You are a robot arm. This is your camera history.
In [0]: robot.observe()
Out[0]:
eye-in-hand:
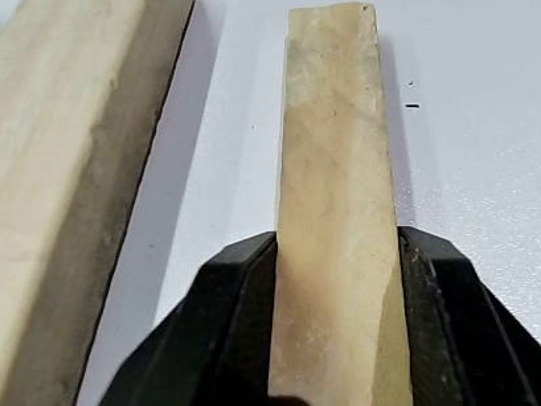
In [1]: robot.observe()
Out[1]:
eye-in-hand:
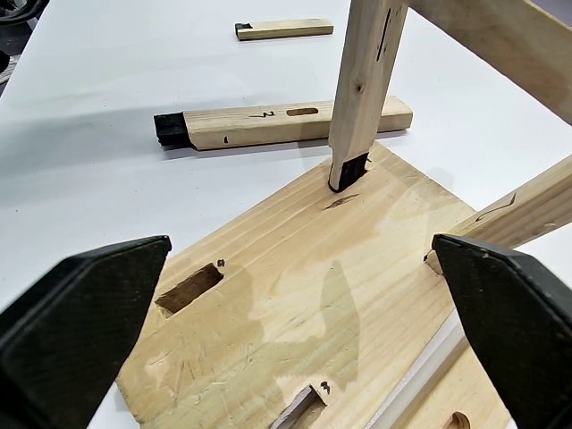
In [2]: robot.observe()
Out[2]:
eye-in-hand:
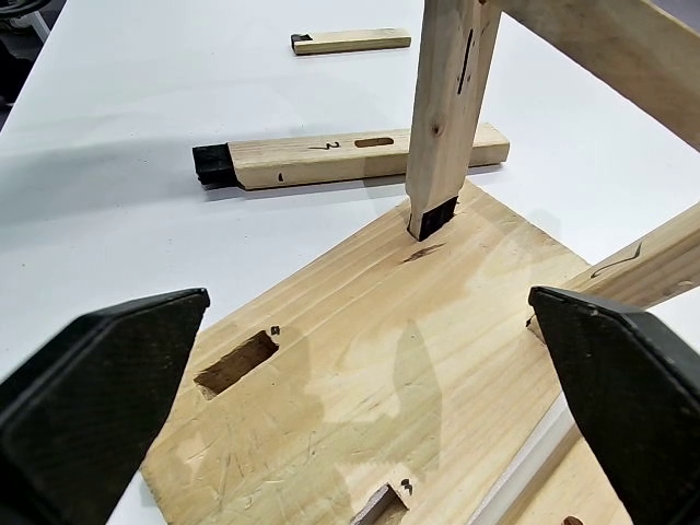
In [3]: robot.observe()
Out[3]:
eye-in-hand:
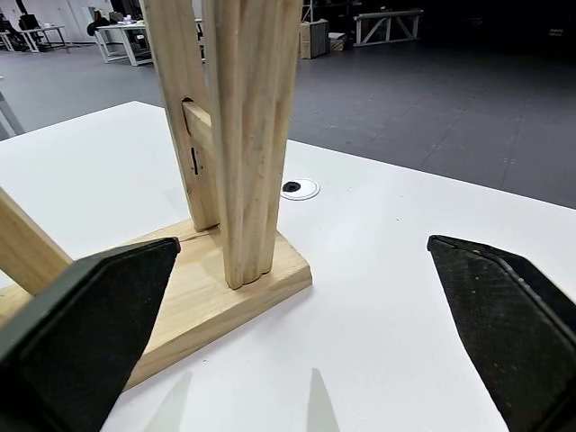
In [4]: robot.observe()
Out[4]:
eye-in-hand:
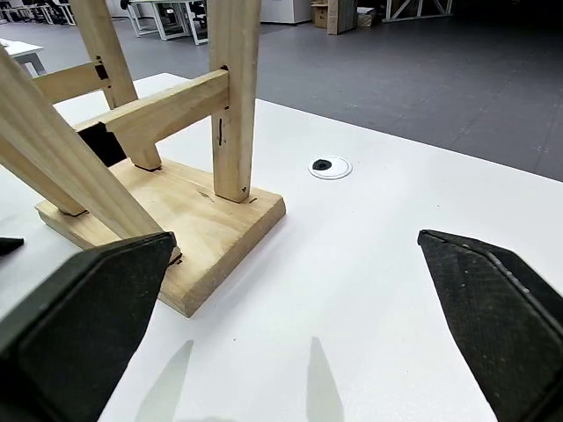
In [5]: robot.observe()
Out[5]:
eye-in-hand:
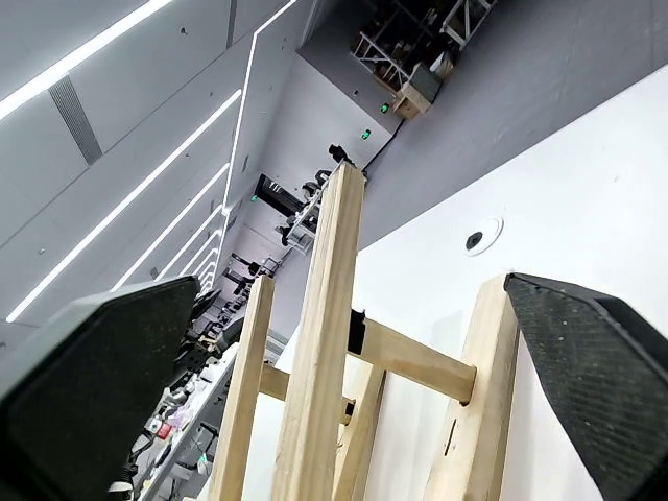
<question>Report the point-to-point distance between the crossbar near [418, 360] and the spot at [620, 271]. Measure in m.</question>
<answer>0.151</answer>
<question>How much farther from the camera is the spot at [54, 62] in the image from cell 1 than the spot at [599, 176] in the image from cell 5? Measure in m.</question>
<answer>0.062</answer>
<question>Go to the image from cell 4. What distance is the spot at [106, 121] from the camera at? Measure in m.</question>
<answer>0.151</answer>
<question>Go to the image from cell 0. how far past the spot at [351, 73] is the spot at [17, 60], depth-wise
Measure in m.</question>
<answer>0.022</answer>
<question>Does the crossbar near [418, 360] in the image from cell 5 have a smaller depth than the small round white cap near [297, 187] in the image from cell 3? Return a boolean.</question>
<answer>True</answer>
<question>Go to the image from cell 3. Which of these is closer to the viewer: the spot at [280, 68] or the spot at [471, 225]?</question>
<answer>spot at [280, 68]</answer>
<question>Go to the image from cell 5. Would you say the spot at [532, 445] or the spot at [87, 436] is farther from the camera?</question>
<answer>spot at [532, 445]</answer>
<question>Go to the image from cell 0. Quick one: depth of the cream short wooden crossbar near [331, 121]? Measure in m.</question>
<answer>0.113</answer>
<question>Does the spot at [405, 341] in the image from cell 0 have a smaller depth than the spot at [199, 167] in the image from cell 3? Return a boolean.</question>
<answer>True</answer>
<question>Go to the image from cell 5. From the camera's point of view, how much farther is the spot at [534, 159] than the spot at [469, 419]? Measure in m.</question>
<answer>0.156</answer>
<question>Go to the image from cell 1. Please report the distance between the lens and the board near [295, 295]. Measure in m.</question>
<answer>0.164</answer>
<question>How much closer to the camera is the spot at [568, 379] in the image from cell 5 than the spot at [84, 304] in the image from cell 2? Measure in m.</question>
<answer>0.134</answer>
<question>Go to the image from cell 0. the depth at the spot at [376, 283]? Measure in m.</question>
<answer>0.086</answer>
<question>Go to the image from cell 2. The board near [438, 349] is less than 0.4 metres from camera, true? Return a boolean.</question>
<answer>True</answer>
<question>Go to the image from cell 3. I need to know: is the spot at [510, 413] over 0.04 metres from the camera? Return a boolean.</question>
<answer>True</answer>
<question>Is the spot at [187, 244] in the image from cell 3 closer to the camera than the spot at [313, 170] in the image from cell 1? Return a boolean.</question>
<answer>False</answer>
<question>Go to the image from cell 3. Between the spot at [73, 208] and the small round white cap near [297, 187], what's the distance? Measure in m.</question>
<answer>0.324</answer>
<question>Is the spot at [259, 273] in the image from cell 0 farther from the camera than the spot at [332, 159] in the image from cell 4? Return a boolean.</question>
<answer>False</answer>
